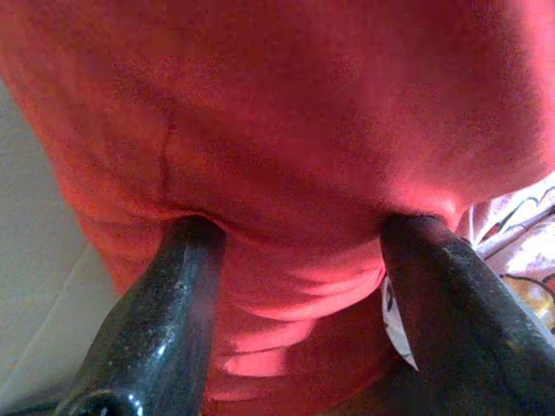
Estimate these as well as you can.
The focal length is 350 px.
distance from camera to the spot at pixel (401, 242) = 82 mm.
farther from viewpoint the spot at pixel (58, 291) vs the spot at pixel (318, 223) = The spot at pixel (58, 291).
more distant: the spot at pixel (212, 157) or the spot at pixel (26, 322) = The spot at pixel (26, 322).
